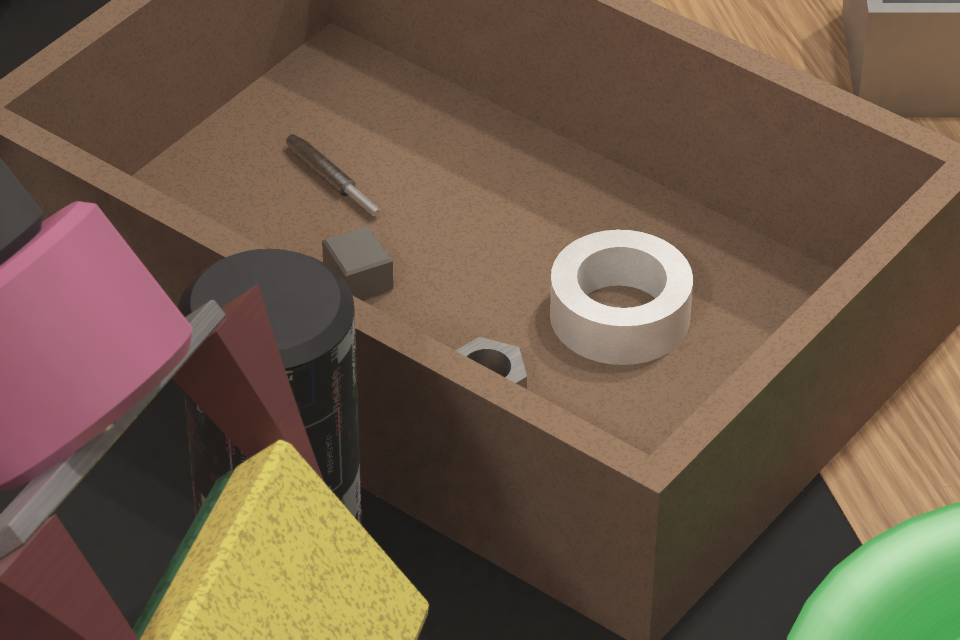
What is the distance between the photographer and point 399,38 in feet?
3.922

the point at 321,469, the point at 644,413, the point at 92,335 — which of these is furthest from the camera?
the point at 644,413

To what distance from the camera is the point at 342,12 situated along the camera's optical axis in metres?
1.209

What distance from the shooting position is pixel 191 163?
1.154 metres

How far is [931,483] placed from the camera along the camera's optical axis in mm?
1039

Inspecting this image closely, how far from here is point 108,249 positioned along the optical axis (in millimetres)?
734

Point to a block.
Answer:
(360, 262)

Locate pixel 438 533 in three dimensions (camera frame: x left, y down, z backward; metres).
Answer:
(0.014, 0.072, -1.022)

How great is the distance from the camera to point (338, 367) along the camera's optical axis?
90.9 centimetres

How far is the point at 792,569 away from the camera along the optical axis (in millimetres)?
1011

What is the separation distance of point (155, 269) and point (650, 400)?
7.01 inches

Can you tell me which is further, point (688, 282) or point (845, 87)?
point (845, 87)

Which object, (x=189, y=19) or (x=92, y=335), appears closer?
(x=92, y=335)

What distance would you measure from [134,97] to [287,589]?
40.7 cm

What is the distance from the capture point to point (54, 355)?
2.359 feet

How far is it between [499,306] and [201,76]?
0.511ft

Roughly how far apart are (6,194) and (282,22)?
46.5 cm

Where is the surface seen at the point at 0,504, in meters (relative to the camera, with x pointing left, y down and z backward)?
(0.163, 0.063, -1.031)
